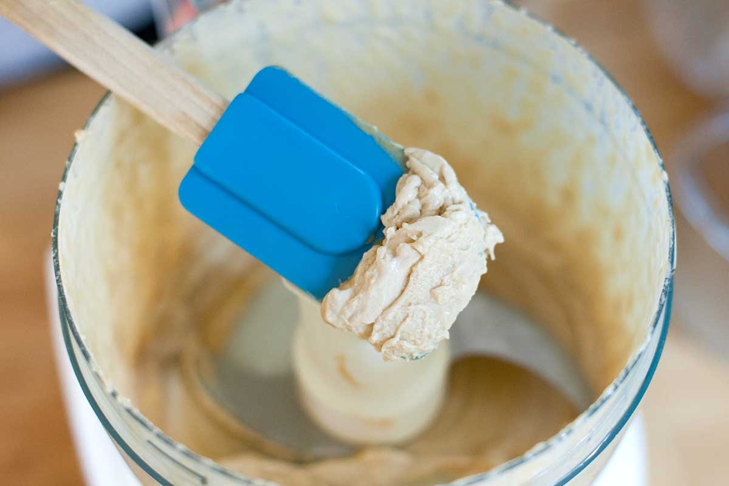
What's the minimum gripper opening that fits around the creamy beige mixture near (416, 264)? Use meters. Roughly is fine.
I'd estimate 0.03 meters.
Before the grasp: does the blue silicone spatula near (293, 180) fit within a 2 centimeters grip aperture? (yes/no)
no
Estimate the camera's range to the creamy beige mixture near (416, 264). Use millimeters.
365 millimeters from the camera.
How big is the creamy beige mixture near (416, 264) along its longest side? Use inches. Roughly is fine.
It comes to about 2 inches.
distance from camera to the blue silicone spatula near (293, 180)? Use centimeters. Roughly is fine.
The depth is 38 centimeters.
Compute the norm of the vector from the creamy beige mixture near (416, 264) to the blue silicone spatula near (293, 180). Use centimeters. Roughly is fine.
approx 5 centimeters
